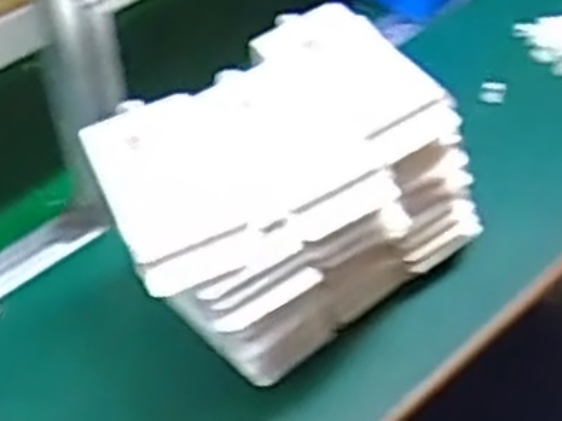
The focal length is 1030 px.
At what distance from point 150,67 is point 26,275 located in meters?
0.338

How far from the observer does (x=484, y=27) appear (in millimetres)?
1183

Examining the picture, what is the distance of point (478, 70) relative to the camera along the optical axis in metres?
1.236

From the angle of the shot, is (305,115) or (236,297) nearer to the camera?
(236,297)

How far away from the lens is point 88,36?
0.763 m

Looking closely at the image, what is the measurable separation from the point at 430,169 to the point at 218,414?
24.1 centimetres

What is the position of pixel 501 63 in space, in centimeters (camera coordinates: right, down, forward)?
(26.8, -17.9, 125.2)

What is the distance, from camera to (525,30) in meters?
1.041

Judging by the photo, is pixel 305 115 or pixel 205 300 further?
pixel 305 115

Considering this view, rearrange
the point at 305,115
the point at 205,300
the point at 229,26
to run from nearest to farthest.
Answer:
the point at 205,300 → the point at 305,115 → the point at 229,26

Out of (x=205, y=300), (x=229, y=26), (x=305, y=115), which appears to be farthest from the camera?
(x=229, y=26)

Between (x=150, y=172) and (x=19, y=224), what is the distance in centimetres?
23.5

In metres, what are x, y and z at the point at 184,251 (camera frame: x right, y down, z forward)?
(-0.062, 0.026, 0.659)

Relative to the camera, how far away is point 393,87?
29.85 inches

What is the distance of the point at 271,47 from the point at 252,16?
1.068 feet

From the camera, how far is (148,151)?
70.9 centimetres

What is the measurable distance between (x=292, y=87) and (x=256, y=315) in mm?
177

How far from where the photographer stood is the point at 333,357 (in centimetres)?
80.0

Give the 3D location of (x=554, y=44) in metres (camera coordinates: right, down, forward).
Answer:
(0.275, -0.167, 1.039)

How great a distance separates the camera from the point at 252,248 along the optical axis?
667mm

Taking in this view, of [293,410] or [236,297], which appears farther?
[293,410]

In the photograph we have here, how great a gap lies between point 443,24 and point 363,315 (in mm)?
441

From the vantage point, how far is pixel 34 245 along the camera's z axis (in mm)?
873
